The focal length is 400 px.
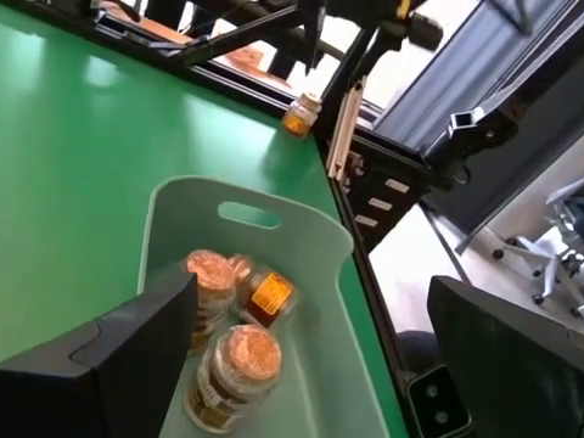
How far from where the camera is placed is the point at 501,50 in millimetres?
2490

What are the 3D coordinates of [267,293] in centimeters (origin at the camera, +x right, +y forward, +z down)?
(-1.7, 25.6, 4.9)

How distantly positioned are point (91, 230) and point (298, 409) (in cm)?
19.0

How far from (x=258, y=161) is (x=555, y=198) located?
305.1 cm

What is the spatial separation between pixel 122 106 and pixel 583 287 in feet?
11.788

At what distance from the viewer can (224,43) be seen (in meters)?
0.507

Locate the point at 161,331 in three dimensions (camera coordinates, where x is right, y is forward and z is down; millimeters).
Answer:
(-28, 82, 24)

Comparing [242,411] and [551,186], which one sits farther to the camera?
[551,186]

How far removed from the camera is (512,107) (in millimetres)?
601

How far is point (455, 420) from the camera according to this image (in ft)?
0.860

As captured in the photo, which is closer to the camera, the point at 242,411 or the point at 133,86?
the point at 242,411

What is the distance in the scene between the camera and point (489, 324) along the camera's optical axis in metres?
0.079

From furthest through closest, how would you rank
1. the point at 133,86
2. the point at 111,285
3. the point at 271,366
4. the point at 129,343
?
the point at 133,86
the point at 111,285
the point at 271,366
the point at 129,343

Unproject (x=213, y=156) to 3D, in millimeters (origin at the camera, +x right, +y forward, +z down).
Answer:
(-86, 425, -68)

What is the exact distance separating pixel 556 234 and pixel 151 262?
3.705 m

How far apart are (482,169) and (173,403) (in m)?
2.859

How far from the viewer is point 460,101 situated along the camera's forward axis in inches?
106.07

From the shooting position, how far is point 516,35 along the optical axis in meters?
2.422

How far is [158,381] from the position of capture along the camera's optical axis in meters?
0.081

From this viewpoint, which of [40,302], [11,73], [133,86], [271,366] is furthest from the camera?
[133,86]

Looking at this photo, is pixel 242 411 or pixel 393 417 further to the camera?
pixel 393 417

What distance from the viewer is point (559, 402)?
0.063 metres

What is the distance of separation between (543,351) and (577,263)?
12.177 ft
